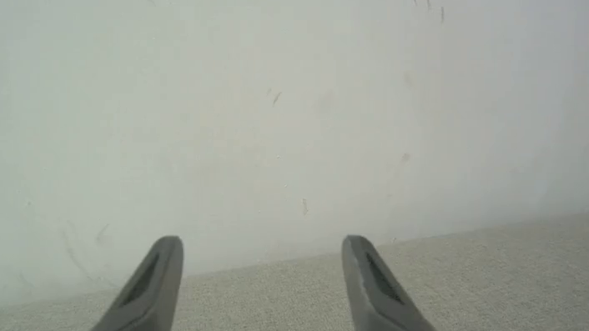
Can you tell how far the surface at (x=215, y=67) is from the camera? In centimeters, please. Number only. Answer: 40.0
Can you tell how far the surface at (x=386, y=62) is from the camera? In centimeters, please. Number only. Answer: 45.2
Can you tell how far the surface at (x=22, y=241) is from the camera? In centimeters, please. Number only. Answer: 40.9
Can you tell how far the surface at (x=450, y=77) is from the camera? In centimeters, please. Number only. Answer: 48.3
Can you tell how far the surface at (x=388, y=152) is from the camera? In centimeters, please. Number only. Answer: 49.6
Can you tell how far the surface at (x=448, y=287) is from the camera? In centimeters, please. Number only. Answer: 30.1
